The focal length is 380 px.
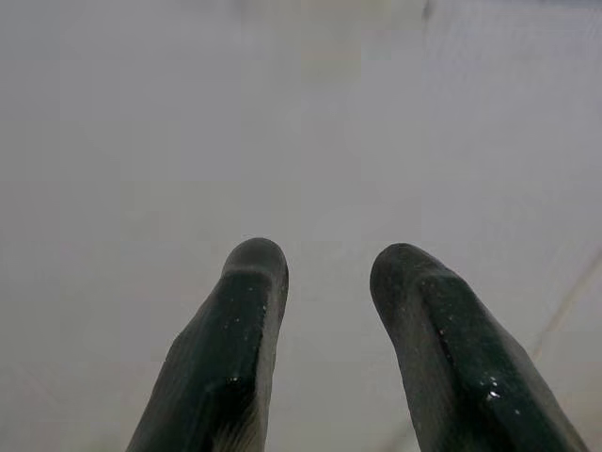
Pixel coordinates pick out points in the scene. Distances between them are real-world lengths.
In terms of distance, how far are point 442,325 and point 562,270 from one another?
278 mm

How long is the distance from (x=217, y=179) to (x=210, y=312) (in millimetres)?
151

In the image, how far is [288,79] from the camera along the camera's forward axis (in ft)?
0.593

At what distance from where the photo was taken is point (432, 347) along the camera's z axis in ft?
0.216

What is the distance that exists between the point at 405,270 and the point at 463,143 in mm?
153

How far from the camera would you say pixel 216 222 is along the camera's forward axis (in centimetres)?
22.7

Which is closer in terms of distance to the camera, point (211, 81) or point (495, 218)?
point (211, 81)

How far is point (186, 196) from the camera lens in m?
0.214

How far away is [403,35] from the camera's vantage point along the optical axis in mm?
175

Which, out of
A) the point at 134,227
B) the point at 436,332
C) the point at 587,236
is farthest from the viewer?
the point at 587,236

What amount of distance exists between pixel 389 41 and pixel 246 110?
0.236ft

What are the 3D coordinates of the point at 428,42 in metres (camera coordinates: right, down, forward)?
(0.057, -0.082, 0.178)

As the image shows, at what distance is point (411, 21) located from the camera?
0.172 metres

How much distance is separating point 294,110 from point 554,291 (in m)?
0.250

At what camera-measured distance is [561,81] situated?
19.7 cm

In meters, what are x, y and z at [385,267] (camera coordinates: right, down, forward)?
(0.020, 0.010, 0.095)

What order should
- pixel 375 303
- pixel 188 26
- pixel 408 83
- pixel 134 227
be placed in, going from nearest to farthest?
1. pixel 375 303
2. pixel 188 26
3. pixel 408 83
4. pixel 134 227

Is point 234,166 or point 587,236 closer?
point 234,166

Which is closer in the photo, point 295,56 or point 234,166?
point 295,56

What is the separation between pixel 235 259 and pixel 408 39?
0.143 meters

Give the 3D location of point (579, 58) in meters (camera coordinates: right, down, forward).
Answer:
(0.133, -0.080, 0.190)

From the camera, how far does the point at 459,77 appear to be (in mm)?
190

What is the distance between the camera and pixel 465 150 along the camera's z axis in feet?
0.707
